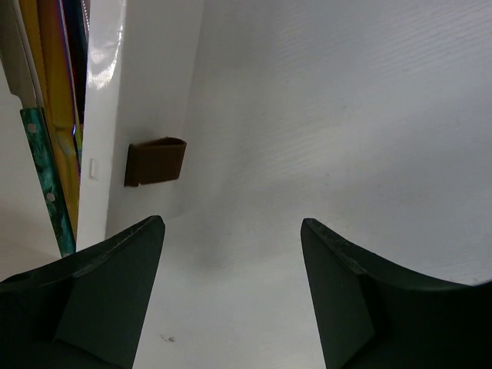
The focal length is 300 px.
How much is the width of the dark brown handle? No need to be exact. Use a full sentence.
=> Measured across, the dark brown handle comes to 2 centimetres.
Quick one: depth of the eating utensils? No need to be exact. Use a full sentence.
=> The photo places the eating utensils at a depth of 19 centimetres.
